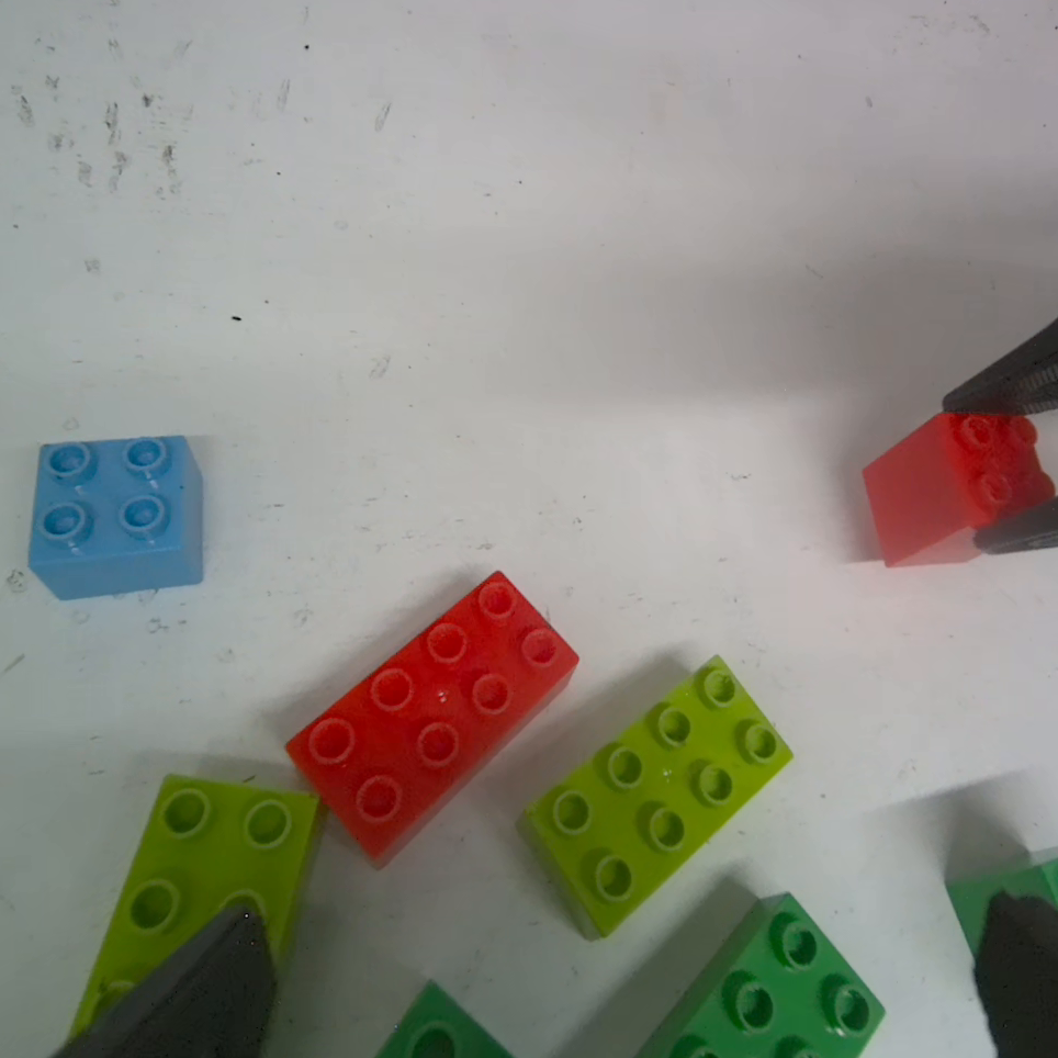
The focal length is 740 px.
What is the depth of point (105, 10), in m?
0.286
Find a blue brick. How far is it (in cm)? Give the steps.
Pixel: (115, 514)
Edge pixels: (109, 440), (120, 594)
Size in the image = sqrt((120 - 109)^2 + (594 - 440)^2) = 154 px
Physical size: about 3.6 cm
Distance = focal length * physical size / size in the image = 740 * 3.6 / 154 = 17.3 cm
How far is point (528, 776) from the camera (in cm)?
19.1
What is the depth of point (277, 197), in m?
0.262
